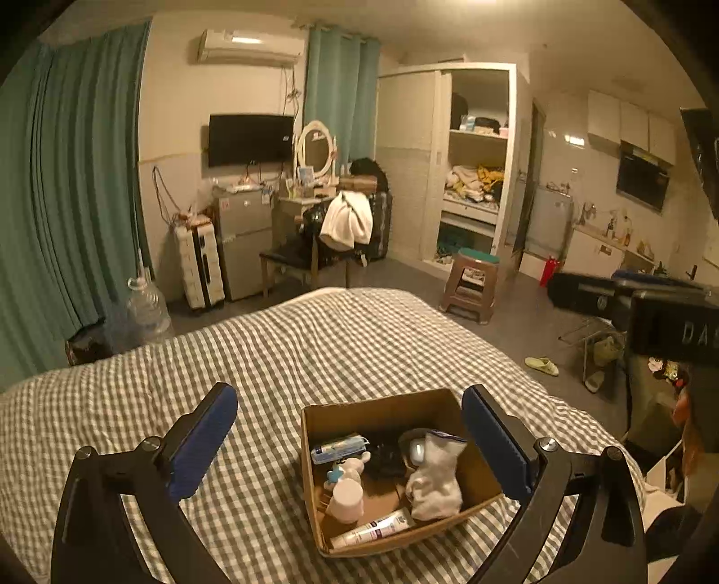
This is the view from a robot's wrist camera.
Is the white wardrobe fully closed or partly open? The wardrobe is partly open, with its shelves showing.
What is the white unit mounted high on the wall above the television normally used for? Cooling or heating the room
Where along the depth axis is the open cardboard box at [314, 530], counting from the camera in feet? 0.7 ft
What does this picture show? A robot's gripper jaws frame a box of small items on a checked bed in a small, cluttered room with a TV, a fridge, a wardrobe and a kitchen area.
